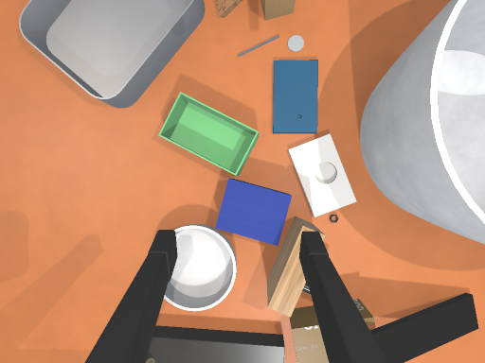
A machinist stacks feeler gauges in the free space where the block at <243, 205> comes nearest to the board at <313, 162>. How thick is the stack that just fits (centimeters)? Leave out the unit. 2
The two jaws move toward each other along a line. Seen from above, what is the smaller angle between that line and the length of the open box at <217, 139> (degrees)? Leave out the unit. 27
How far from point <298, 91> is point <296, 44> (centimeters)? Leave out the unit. 6
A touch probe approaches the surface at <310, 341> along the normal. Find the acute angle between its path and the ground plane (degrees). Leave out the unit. 90
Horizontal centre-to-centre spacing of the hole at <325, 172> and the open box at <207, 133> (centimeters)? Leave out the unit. 15
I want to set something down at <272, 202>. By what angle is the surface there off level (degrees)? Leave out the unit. 0
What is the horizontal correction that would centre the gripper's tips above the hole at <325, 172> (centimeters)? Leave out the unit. 10
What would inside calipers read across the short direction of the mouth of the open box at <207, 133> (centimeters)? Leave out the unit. 5
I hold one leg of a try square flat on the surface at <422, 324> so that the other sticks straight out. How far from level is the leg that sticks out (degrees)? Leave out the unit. 68
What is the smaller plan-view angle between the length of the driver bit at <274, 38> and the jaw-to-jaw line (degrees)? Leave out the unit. 25
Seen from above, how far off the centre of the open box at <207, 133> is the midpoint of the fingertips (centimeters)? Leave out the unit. 10
